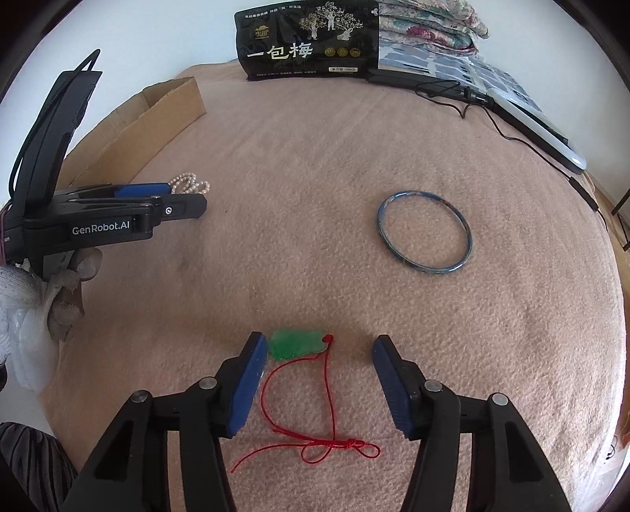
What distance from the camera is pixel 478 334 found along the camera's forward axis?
0.390ft

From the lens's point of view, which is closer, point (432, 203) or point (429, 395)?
point (429, 395)

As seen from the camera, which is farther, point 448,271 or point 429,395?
point 448,271

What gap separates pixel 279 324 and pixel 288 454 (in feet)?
0.237

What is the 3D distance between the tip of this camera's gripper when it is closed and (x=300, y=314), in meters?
0.017

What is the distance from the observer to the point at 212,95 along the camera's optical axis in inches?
11.92

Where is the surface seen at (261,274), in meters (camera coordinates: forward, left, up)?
(0.145, 0.034, -0.001)

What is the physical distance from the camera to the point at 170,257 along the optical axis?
0.155 metres

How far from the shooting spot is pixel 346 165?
185mm

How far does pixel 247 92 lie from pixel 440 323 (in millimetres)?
396

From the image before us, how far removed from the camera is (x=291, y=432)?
0.104 m

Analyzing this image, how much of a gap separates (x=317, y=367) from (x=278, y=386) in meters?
0.023

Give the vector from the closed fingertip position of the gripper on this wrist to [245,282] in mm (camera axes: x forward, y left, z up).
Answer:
(13, 44, 31)

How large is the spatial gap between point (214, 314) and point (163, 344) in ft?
0.136

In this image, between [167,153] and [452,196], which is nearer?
[452,196]

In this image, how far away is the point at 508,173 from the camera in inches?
7.23

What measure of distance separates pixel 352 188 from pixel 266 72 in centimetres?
33.4

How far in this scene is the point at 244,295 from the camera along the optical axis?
139 mm

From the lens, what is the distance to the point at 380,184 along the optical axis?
17.3cm

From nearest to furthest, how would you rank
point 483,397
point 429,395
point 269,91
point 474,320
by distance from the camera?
1. point 429,395
2. point 483,397
3. point 474,320
4. point 269,91

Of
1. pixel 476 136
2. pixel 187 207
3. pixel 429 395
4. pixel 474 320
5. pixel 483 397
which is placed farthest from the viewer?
pixel 476 136

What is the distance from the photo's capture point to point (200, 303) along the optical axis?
0.452 ft

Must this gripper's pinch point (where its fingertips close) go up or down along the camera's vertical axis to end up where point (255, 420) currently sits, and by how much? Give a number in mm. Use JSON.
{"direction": "down", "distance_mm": 40}

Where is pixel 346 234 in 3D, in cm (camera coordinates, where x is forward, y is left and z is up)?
(15.3, -1.9, 2.5)

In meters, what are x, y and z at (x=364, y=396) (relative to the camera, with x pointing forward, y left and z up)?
(0.111, -0.025, -0.063)

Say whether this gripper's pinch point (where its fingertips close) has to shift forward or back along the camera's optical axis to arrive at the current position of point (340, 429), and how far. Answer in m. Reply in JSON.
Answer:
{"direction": "back", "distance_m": 0.025}
